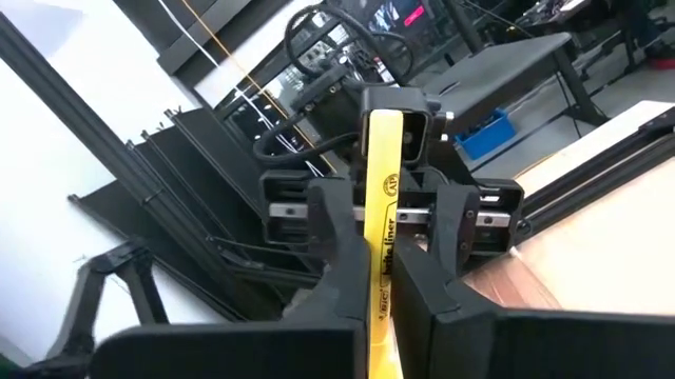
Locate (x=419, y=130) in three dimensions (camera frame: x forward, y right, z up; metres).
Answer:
(0.239, 0.053, 0.042)

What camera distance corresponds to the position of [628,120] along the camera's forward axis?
611 mm

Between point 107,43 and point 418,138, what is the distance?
12.483ft

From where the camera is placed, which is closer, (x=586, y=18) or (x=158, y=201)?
(x=158, y=201)

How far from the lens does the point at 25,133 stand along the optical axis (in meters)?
2.579

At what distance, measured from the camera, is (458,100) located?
939 mm

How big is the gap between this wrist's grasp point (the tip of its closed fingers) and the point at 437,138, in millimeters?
163

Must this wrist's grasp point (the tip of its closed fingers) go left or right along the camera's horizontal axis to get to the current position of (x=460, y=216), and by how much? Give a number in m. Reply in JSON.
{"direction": "right", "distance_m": 0.064}

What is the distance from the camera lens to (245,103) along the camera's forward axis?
3525 mm

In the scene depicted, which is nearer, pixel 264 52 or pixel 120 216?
pixel 120 216

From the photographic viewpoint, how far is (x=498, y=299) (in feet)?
1.549

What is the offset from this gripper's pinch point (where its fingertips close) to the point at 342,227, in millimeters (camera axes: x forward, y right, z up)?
(102, -11, -5)

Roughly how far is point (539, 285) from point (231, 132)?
3312mm

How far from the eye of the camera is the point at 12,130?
2.527 m

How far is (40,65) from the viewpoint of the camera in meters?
0.483

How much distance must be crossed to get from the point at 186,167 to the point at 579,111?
9.705 ft

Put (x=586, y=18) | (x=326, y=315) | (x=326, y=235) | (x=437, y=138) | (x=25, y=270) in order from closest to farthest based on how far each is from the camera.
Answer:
(x=326, y=315) → (x=326, y=235) → (x=437, y=138) → (x=25, y=270) → (x=586, y=18)

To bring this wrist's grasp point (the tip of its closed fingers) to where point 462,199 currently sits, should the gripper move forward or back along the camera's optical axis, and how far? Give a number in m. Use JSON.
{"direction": "forward", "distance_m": 0.115}

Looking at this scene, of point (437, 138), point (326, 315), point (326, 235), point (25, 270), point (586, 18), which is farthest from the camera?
point (586, 18)

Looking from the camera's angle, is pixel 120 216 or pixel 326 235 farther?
pixel 120 216

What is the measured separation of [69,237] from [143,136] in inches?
39.43

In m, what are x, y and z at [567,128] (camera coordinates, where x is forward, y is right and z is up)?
(2.352, 1.563, 0.428)

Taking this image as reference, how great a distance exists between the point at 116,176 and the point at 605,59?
3.842 metres

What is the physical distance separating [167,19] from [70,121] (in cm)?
344.2

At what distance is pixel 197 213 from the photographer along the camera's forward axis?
272.5 centimetres

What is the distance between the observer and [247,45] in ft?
11.439

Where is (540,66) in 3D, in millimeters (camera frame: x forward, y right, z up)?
(811, 473, 297)
